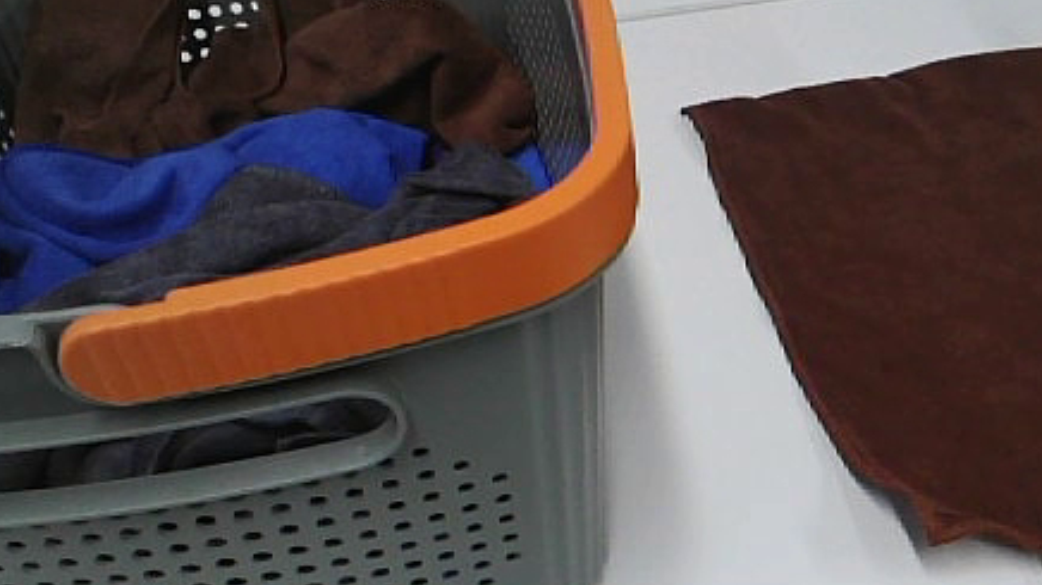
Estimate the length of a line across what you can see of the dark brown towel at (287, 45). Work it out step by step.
Physical size ≈ 20.5 cm
Endpoints: (27, 45), (491, 45)
Size in pixels = 491 − 27 = 464 px
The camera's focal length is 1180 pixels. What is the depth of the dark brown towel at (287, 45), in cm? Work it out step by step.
Distance = focal length × physical size / size in pixels = 1180 × 20.5 / 464 = 52.1 cm
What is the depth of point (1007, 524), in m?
0.44
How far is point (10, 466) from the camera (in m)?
0.32
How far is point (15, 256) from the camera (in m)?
0.45
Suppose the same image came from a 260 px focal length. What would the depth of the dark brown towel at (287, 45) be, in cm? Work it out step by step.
Distance = focal length × physical size / size in pixels = 260 × 20.5 / 464 = 11.5 cm
